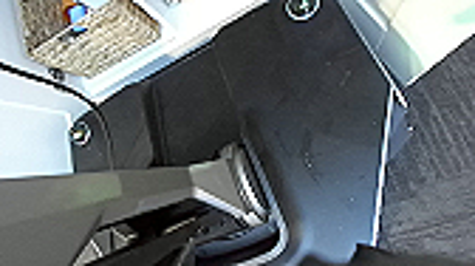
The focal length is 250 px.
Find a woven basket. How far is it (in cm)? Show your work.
Pixel: (122, 29)
Opposite edges: (26, 38), (156, 38)
Span in the image = 156 - 26 = 130 px
True span ≈ 35.1 cm
Depth = focal length * true span / span in the image = 250 * 35.1 / 130 = 67.5 cm
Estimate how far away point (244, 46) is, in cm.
46.5
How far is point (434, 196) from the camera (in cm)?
56.3
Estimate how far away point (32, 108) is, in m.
0.65
